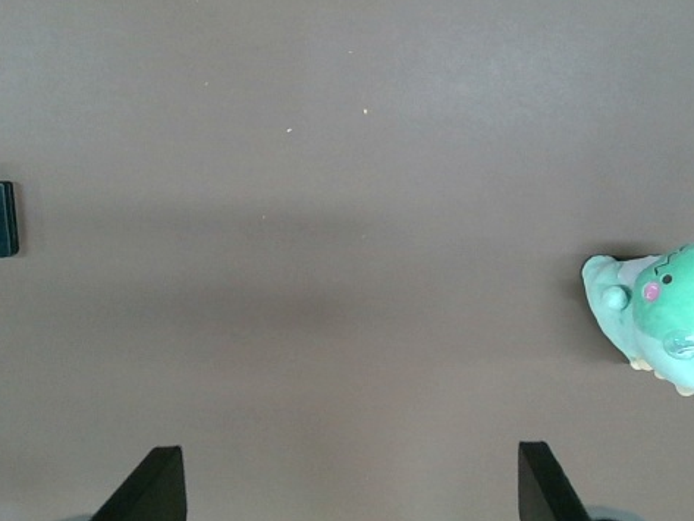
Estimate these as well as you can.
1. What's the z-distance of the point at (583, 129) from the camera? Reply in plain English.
The range from the camera to the point at (583, 129) is 58cm.
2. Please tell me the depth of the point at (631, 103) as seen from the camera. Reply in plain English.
Measured from the camera, the point at (631, 103) is 57cm away.
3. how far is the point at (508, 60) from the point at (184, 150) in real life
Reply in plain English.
The segment joining the point at (184, 150) and the point at (508, 60) has a length of 36cm.
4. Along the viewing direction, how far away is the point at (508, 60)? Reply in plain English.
The z-distance from the camera to the point at (508, 60) is 57cm.
